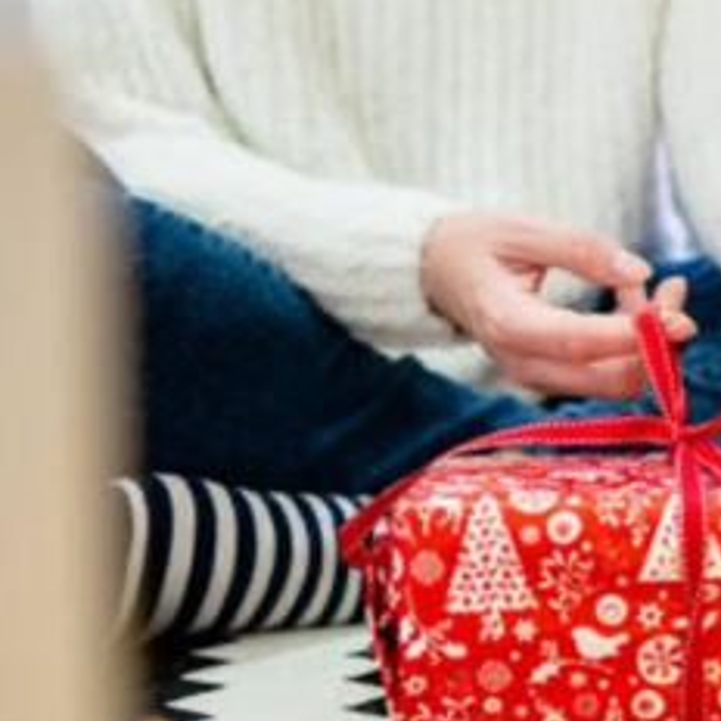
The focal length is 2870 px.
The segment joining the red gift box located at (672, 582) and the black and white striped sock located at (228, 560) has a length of 1 ft.
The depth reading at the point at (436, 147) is 5 ft.
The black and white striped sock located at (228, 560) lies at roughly 4 ft from the camera.
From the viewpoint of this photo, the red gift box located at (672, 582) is 4 ft away.
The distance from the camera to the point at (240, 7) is 5 ft.
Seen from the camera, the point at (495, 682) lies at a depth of 4 ft.
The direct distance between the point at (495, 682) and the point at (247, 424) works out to 1 ft.
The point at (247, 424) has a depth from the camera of 5 ft.
